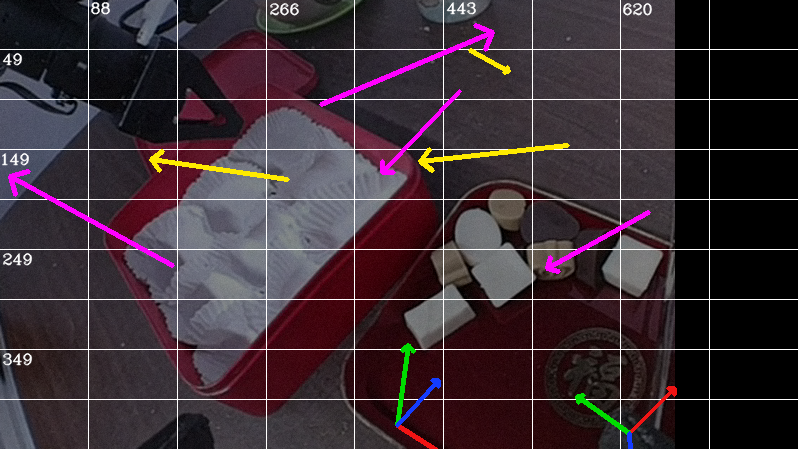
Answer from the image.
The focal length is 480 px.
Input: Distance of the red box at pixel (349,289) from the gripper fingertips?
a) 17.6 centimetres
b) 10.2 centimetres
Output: a
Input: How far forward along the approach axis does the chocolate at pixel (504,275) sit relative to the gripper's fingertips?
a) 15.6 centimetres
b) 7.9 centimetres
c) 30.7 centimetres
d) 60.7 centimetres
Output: a
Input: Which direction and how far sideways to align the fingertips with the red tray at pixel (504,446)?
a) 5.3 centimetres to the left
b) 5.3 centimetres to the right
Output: b
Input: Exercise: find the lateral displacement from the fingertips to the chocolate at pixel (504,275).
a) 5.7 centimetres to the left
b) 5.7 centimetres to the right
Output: b
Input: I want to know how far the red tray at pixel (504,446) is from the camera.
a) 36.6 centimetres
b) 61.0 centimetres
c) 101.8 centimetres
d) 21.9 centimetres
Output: d
